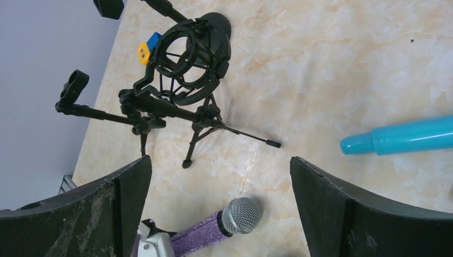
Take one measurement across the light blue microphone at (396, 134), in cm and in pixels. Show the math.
Actual size ≈ 3.0 cm
Opposite edges: (395, 125), (398, 153)
Size in the image = √((398 − 395)² + (153 − 125)²) = 28 px
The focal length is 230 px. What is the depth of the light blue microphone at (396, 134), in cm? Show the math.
Distance from the camera = focal length × actual size / size in the image = 230 × 3.0 / 28 = 24.6 cm
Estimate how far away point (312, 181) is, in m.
0.11
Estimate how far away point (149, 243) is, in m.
0.27
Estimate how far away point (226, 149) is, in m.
0.40
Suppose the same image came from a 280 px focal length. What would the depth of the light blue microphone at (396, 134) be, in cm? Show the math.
Distance from the camera = focal length × actual size / size in the image = 280 × 3.0 / 28 = 30.0 cm
